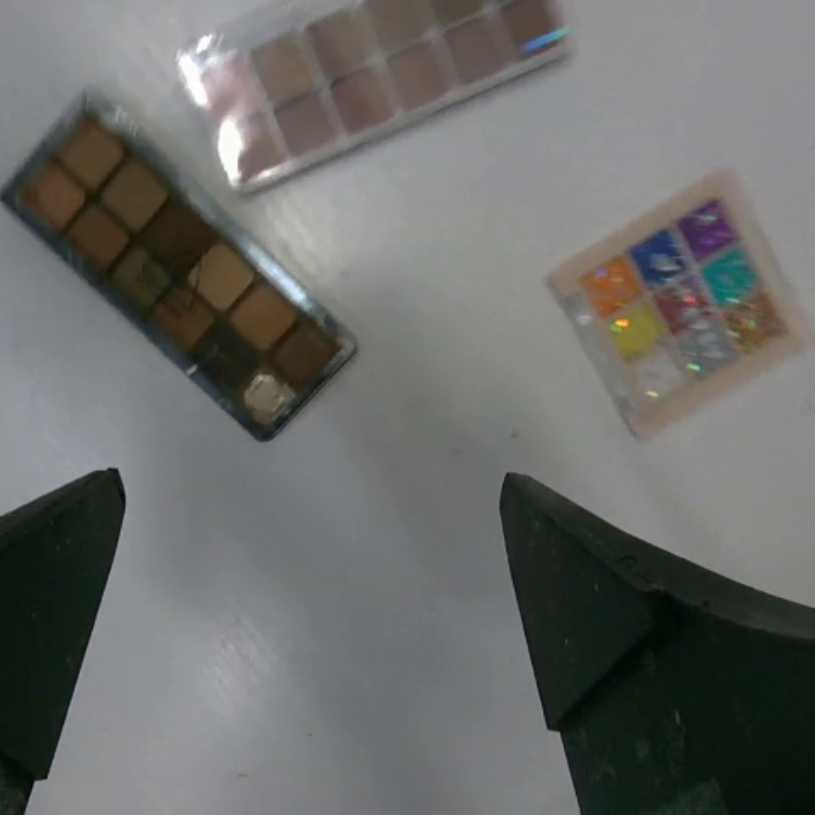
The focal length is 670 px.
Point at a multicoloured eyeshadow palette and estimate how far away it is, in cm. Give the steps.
Location: (680, 304)
Edge pixels: (589, 355), (771, 253)
Apparent size = sqrt((771 - 589)**2 + (355 - 253)**2) = 209 px
Actual size ~ 7.5 cm
Depth = focal length * actual size / apparent size = 670 * 7.5 / 209 = 24.0 cm
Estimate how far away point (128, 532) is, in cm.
25.8
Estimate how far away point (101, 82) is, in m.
0.233
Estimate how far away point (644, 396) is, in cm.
24.7
